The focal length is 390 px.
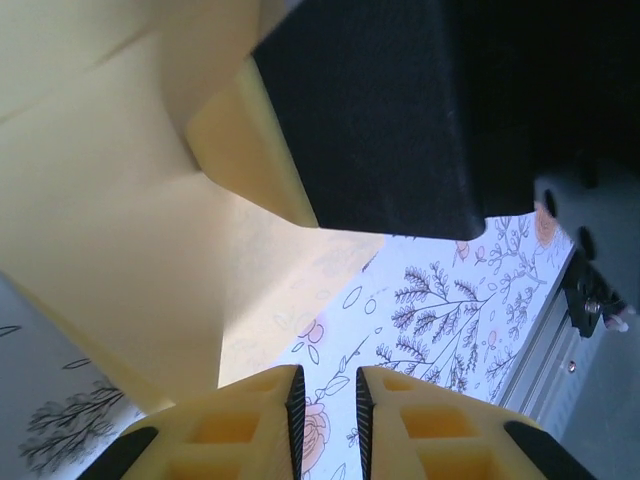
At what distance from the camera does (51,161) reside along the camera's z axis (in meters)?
0.083

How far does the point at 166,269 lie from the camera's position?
10.1 cm

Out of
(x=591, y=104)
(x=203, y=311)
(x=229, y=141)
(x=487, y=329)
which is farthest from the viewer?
(x=487, y=329)

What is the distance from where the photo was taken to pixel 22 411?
0.083 m

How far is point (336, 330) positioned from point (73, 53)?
0.365 ft

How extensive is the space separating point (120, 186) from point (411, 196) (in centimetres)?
6.7

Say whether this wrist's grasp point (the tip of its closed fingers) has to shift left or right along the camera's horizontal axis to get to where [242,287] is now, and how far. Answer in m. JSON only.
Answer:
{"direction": "left", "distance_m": 0.026}

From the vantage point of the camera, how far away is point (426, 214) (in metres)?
0.076

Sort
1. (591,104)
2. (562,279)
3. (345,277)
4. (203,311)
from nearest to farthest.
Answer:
1. (591,104)
2. (203,311)
3. (345,277)
4. (562,279)

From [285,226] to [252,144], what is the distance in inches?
1.94

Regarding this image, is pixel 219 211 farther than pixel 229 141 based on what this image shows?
Yes

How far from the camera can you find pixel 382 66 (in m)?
0.063

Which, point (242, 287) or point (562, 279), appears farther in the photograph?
point (562, 279)

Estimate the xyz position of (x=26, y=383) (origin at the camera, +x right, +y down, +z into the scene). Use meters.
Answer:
(-0.064, 0.031, 0.083)

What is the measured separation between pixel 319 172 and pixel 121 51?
0.189 ft

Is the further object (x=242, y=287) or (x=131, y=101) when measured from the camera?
(x=242, y=287)

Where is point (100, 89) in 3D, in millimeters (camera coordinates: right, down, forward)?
(-51, -34, 87)

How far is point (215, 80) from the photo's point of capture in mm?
105

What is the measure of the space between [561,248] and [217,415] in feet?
0.953

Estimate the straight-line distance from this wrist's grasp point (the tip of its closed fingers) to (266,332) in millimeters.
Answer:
35

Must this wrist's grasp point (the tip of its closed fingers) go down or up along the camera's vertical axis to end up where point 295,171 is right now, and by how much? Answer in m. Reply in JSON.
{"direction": "up", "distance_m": 0.048}

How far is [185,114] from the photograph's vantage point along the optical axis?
100mm

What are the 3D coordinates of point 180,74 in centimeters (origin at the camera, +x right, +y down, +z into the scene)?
(-3.6, -4.2, 9.9)

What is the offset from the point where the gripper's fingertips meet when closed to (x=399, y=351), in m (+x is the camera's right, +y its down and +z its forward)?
(0.031, 0.014, 0.074)

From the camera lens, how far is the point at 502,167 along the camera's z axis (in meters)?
0.077

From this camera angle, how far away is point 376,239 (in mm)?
152
